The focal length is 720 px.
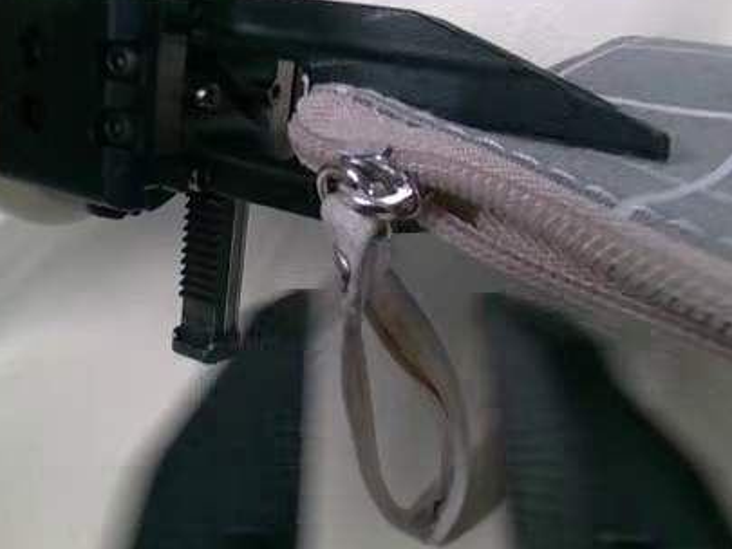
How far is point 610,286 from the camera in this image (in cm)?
8.0

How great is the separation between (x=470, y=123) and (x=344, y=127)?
0.021 meters

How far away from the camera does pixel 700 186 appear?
0.095m

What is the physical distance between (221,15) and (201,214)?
0.118 ft

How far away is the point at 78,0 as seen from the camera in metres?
0.100

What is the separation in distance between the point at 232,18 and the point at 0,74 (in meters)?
0.037

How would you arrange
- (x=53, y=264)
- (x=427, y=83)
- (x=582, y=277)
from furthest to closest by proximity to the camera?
(x=53, y=264)
(x=427, y=83)
(x=582, y=277)

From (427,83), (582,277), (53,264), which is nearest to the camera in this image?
(582,277)

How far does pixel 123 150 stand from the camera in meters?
0.108

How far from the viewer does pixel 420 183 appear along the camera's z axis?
9.2 cm

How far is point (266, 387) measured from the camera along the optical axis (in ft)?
0.241

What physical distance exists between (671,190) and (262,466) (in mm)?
62

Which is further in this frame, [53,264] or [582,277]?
[53,264]

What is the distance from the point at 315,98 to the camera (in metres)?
0.104

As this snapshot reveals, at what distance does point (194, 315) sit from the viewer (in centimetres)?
13.8

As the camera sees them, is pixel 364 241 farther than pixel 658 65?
No

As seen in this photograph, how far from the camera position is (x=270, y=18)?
4.40 inches

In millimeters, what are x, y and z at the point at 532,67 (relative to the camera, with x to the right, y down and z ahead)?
(24, -30, 104)

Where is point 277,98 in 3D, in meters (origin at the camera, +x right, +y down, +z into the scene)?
(-0.015, -0.031, 0.123)

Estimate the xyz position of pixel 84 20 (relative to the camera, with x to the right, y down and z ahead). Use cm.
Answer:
(-4.1, -3.7, 10.1)

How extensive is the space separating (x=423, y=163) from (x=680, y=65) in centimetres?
7.9
